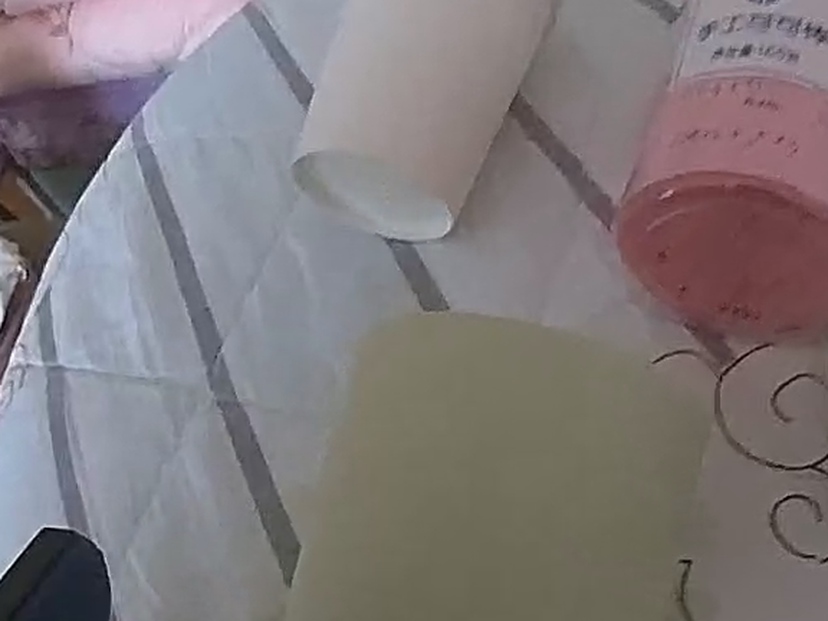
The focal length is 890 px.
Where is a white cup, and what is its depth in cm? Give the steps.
Location: (446, 20)
Opposite edges: (333, 39), (513, 99)
Span in the image = √((513 − 333)² + (99 − 39)²) = 190 px
Real span ≈ 5.9 cm
Depth = focal length × real span / span in the image = 890 × 5.9 / 190 = 27.6 cm
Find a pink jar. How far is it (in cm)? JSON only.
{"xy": [749, 216], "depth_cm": 19.3}
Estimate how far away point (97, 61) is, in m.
0.939
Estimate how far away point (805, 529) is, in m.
0.196
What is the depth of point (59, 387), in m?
0.278
